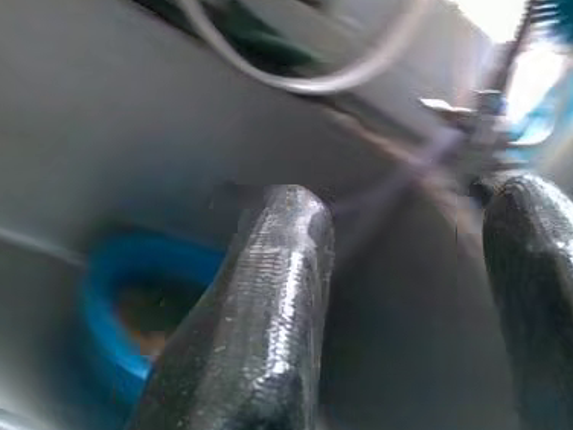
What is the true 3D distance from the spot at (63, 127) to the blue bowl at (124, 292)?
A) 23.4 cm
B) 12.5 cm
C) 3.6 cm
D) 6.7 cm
B

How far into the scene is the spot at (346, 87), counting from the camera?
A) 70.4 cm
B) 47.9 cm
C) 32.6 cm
B

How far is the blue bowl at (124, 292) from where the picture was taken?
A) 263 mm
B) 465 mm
B

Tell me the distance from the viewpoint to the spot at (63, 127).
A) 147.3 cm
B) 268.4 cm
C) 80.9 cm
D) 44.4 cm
D

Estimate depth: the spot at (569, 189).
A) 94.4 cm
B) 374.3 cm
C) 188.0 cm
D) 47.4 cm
D

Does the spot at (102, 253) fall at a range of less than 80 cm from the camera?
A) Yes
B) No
A

